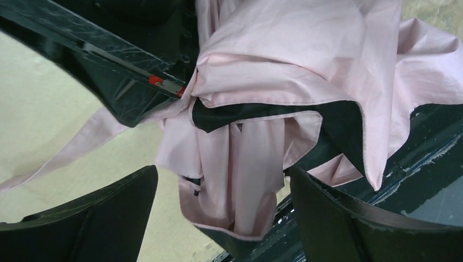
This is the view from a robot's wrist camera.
Prompt: Current distance from fingertips to the pink fabric seen at column 295, row 52? Answer in cm.
Response: Something like 8 cm.

